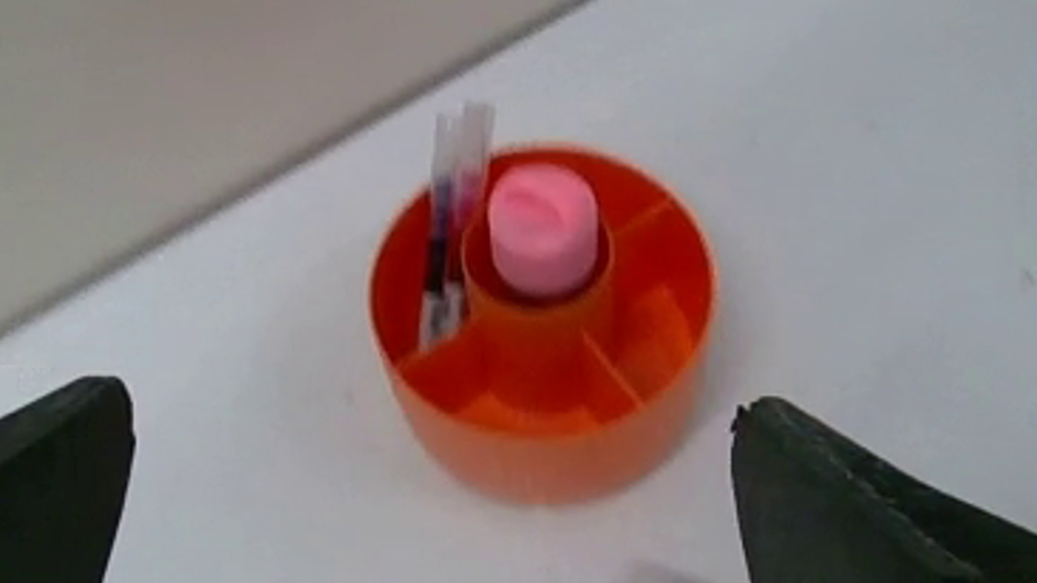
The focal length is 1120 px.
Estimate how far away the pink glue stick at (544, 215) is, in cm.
44.2
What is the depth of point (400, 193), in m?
0.63
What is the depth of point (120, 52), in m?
0.52
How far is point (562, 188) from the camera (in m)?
0.43
